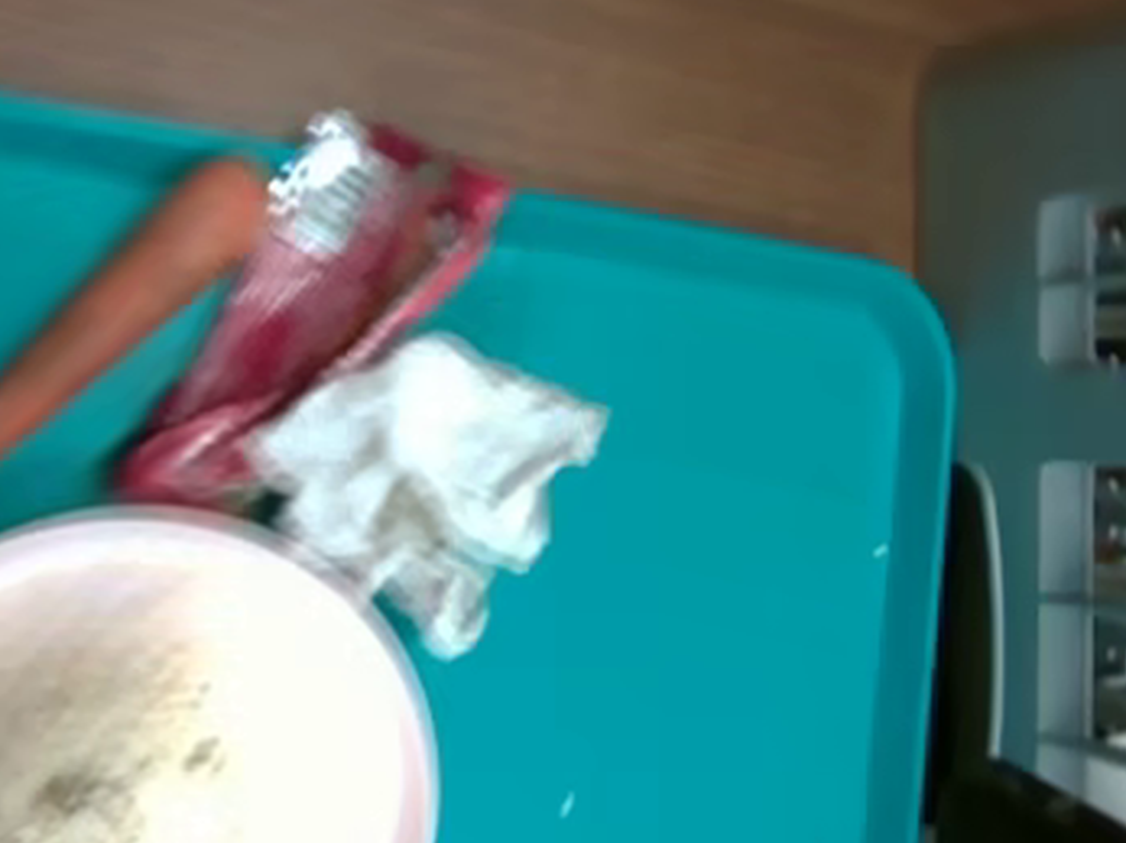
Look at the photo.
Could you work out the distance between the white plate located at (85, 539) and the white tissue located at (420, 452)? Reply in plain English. Straight line: 9.5 cm.
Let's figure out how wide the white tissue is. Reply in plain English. 7.6 cm, roughly.
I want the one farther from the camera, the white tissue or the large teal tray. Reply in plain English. It would be the large teal tray.
